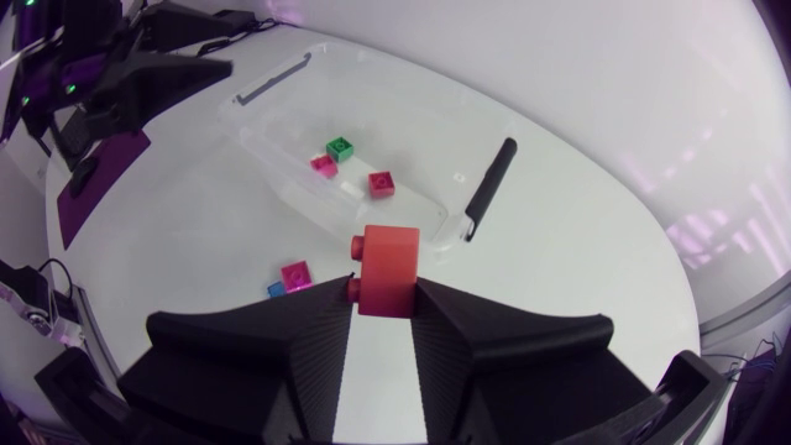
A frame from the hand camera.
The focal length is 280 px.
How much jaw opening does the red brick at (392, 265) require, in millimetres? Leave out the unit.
20
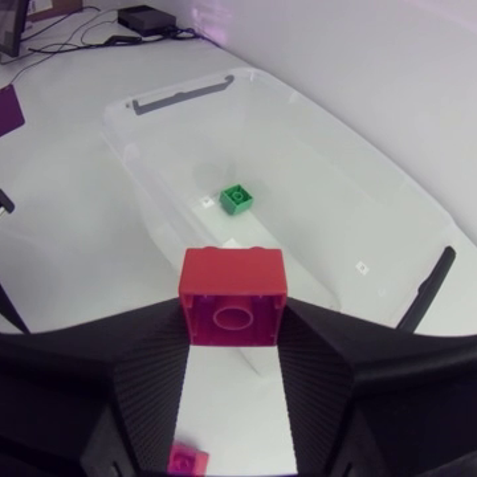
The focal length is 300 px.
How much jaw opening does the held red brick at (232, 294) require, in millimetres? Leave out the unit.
34
